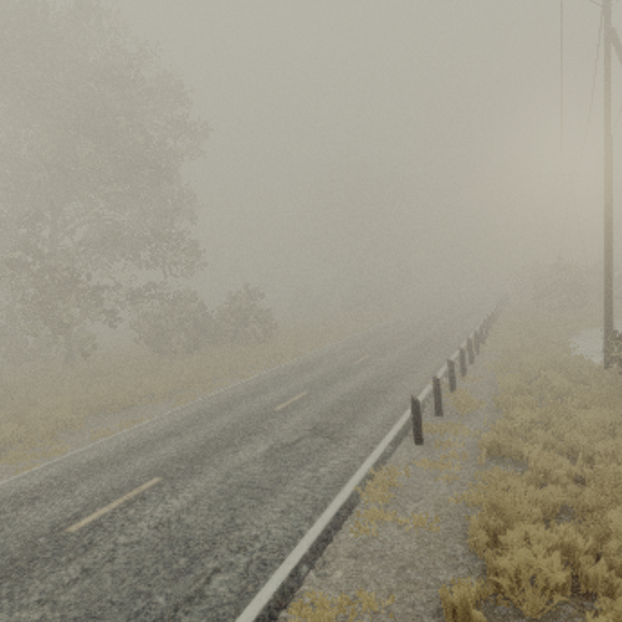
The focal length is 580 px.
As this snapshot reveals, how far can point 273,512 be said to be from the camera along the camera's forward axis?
906cm

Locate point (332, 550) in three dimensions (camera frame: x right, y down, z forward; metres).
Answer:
(0.32, 3.27, 8.00)

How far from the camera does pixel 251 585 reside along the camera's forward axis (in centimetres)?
707

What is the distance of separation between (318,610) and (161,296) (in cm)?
2538

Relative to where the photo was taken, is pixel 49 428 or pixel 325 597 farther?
pixel 49 428

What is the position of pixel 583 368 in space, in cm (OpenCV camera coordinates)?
(897, 189, 1841)

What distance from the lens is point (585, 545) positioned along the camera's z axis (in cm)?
707

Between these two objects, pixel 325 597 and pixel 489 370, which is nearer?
pixel 325 597

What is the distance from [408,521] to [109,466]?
6.64m

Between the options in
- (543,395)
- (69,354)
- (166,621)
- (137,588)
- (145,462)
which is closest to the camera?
(166,621)

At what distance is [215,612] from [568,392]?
11780 millimetres

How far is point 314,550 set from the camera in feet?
25.9

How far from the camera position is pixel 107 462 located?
12591 millimetres

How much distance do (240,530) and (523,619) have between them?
160 inches

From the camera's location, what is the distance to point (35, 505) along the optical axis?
10.3m

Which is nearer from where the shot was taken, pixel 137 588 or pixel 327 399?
pixel 137 588

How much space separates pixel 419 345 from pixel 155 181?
1409 centimetres

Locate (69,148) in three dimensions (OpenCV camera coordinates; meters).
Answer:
(-10.65, -7.25, 26.26)

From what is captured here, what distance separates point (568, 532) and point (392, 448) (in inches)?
201

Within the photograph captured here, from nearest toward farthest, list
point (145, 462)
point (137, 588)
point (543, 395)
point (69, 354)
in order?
point (137, 588) → point (145, 462) → point (543, 395) → point (69, 354)

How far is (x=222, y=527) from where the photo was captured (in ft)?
28.5
